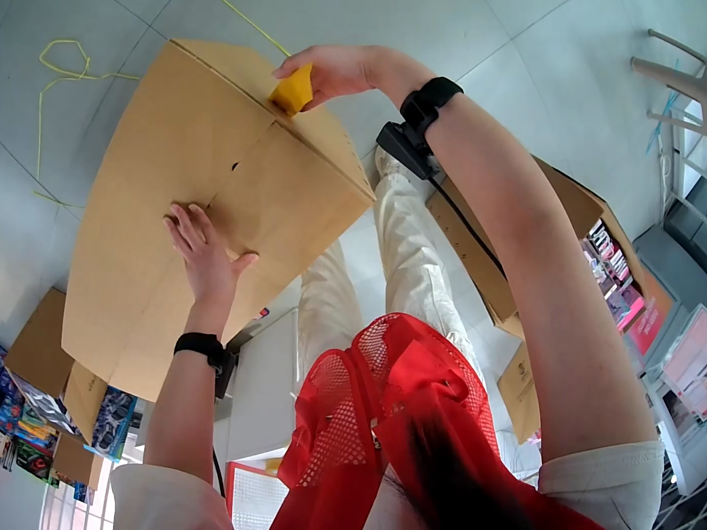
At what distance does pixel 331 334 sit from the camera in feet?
2.008

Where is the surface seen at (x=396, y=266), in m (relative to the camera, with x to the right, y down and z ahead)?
(0.095, 0.004, 0.683)

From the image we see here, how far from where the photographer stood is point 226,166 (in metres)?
0.357

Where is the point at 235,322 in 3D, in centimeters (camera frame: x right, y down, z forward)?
(-20.6, 10.4, 51.4)

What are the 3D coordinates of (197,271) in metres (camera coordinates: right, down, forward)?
(-0.207, 0.010, 0.378)

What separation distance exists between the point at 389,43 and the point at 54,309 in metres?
1.825

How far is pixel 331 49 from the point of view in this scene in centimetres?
24.4

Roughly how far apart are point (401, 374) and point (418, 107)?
0.292 m

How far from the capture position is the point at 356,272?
4.660 feet

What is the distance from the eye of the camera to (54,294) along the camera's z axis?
93.1cm

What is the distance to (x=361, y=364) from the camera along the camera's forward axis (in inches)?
16.72

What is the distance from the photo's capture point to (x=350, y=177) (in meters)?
0.392

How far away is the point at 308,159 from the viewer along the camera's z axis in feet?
1.196

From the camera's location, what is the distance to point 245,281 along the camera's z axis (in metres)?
0.478

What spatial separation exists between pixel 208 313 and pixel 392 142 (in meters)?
0.292
